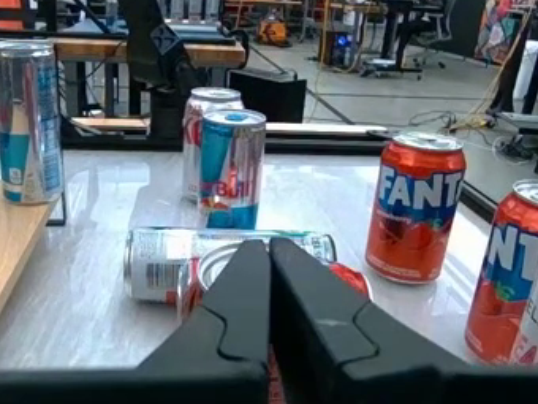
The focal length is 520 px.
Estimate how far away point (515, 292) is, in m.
0.319
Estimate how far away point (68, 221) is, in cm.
53.5
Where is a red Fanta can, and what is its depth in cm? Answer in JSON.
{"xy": [421, 179], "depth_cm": 41.0}
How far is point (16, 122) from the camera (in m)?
0.428
